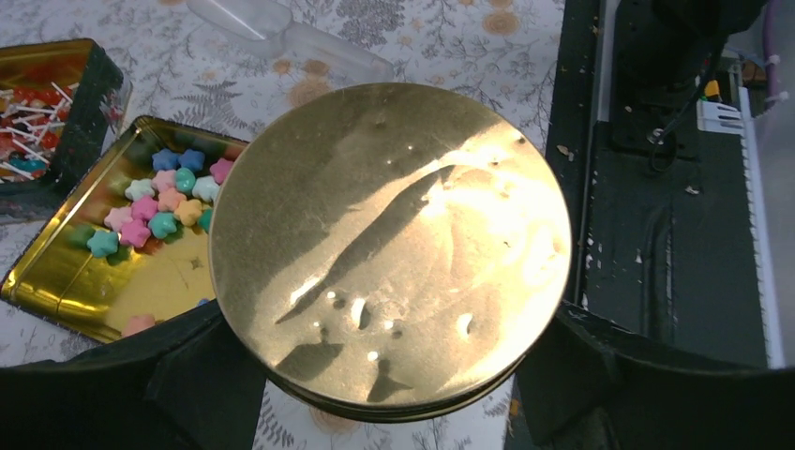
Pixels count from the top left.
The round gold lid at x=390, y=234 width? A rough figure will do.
8 cm.

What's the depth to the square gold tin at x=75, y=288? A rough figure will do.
32 cm.

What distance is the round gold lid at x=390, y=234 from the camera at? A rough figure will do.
9 cm.

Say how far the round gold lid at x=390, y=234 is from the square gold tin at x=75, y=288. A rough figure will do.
35 cm.

